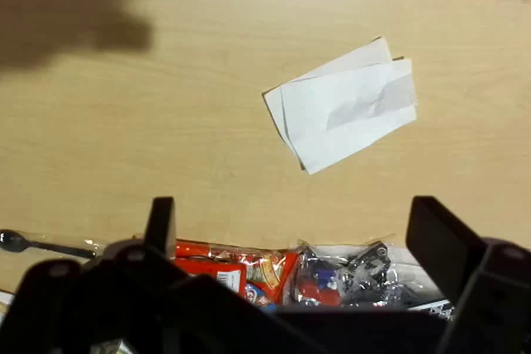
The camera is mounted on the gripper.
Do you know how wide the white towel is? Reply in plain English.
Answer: Close to 16.9 cm.
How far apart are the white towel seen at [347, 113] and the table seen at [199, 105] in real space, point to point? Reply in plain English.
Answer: approx 18.1 cm
